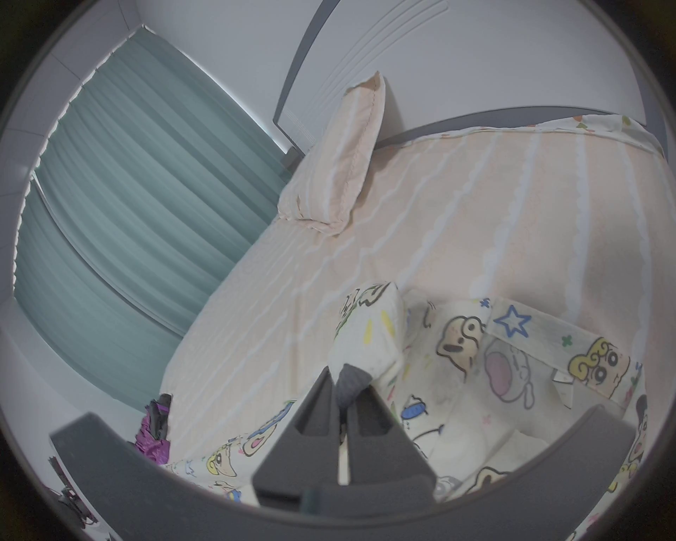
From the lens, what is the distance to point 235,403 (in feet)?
0.791

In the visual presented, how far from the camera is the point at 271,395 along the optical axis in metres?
0.205

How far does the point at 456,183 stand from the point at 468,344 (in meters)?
0.224

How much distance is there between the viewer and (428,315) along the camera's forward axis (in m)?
0.146

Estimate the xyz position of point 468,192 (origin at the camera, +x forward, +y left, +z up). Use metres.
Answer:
(0.196, -0.172, 0.104)

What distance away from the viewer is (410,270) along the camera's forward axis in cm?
19.1

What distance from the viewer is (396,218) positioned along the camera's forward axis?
0.263m

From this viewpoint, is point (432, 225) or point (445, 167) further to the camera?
point (445, 167)

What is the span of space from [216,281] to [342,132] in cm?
142.0

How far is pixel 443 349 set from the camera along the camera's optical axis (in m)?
0.122

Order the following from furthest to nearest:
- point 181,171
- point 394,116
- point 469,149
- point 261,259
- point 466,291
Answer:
point 181,171 > point 261,259 > point 394,116 > point 469,149 > point 466,291

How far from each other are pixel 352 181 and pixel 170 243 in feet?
4.790

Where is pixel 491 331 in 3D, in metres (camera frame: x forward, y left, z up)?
(0.106, -0.114, -0.044)

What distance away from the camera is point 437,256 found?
0.178 m

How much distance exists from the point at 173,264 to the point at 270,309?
1370 millimetres

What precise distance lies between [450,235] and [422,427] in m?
0.184

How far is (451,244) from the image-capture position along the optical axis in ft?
0.570

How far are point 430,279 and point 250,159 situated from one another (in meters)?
1.561

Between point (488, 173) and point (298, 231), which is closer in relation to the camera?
point (488, 173)

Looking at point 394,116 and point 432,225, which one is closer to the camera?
point 432,225

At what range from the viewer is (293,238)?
527mm

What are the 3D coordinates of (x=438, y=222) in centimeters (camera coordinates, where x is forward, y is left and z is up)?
(20.3, -12.5, 6.0)

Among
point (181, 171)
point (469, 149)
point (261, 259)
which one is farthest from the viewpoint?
point (181, 171)
